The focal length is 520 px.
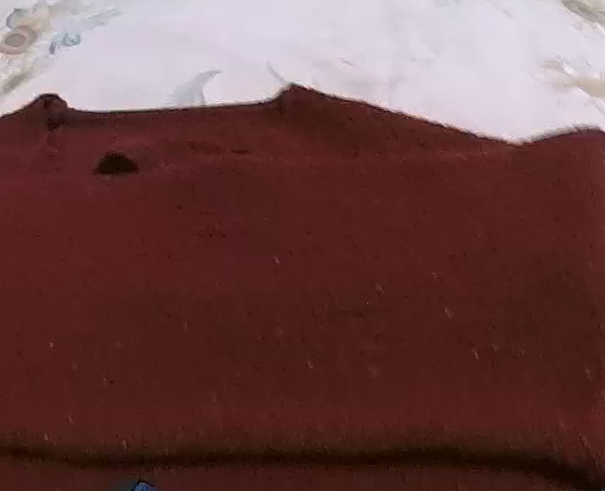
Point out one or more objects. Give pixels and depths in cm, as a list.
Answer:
- dark red sweater (242, 290): 21.0 cm

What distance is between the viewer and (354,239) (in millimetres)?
221

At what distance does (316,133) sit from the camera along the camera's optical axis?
0.273m

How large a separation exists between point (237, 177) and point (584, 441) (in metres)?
0.189

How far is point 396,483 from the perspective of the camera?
0.516 ft

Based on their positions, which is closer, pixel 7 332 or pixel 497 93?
pixel 7 332

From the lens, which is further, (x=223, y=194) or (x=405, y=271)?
(x=223, y=194)

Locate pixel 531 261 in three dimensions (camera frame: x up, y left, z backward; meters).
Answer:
(-0.005, -0.095, -0.204)

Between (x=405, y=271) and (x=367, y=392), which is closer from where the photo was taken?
(x=367, y=392)

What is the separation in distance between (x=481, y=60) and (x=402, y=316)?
9.24 inches

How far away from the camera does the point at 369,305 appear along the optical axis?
0.656 feet

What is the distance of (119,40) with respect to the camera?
16.24 inches

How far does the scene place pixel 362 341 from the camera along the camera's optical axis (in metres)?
0.190

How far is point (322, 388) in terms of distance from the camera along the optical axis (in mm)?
180

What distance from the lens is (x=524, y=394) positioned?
0.170 m

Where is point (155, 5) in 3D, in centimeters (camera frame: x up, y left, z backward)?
(23.3, 14.7, -45.7)

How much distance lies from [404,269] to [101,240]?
13.9 cm

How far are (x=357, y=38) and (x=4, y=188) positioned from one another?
0.854ft
